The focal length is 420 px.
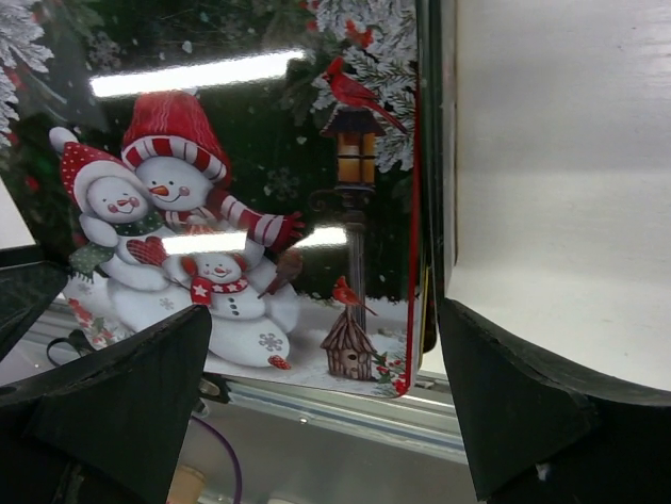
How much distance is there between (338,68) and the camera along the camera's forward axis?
0.11 meters

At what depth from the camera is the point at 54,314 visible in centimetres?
45.5

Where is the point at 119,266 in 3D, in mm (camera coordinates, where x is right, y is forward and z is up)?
(-91, 176, -6)

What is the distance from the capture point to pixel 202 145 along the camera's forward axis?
0.14 metres

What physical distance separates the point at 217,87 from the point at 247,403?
378 millimetres

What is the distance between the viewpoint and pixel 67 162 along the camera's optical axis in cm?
15.3

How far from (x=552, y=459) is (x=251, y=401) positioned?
39.5cm

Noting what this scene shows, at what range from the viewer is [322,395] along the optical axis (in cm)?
37.2

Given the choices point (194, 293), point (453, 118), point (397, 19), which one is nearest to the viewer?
point (397, 19)

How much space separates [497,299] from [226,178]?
0.16m

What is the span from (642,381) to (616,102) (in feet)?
0.54

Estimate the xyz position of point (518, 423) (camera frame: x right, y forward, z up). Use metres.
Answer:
(0.037, 0.083, -0.035)

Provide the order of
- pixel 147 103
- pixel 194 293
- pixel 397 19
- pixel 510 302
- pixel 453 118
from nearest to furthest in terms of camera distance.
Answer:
pixel 397 19, pixel 147 103, pixel 453 118, pixel 194 293, pixel 510 302

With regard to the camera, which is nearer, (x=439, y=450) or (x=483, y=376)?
(x=483, y=376)

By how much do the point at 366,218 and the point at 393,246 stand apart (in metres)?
0.01

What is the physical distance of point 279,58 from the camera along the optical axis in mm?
111

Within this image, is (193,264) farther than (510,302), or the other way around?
(510,302)

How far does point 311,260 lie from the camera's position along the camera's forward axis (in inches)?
5.93

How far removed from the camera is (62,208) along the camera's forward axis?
0.17 m

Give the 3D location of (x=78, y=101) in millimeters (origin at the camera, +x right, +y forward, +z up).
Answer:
(-85, 138, 49)

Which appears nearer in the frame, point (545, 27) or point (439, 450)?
point (545, 27)

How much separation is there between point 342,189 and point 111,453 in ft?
0.29

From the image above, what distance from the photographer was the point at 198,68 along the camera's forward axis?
0.12m
